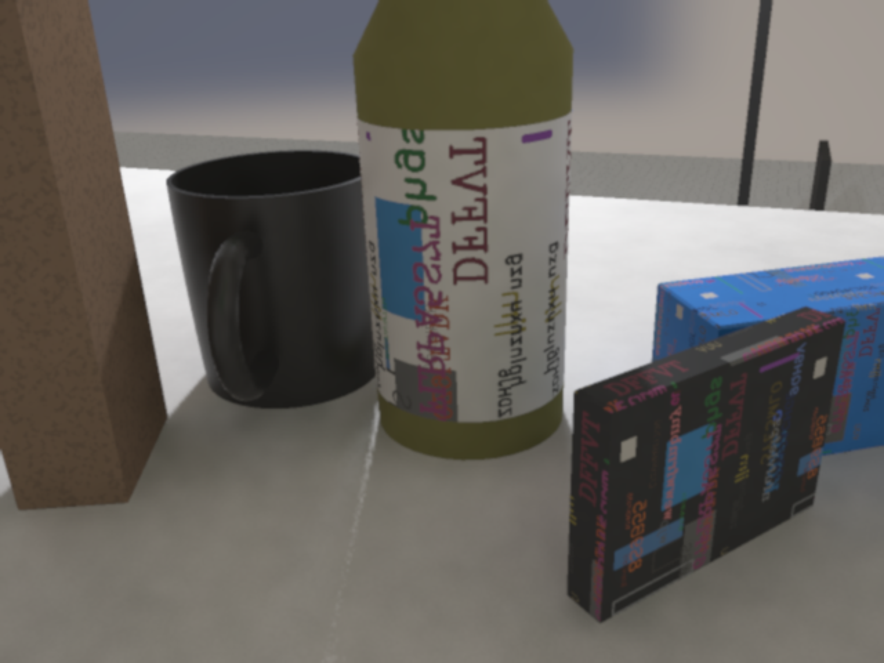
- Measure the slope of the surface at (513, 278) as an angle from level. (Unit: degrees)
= 90
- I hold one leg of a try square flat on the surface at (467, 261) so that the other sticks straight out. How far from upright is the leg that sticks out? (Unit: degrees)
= 90
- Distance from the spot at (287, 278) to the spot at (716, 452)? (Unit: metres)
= 0.159
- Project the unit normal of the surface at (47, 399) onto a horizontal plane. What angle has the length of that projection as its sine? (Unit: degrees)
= 90
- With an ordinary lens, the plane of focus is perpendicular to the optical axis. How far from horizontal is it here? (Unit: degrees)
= 66
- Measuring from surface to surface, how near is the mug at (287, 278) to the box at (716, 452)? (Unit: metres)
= 0.117
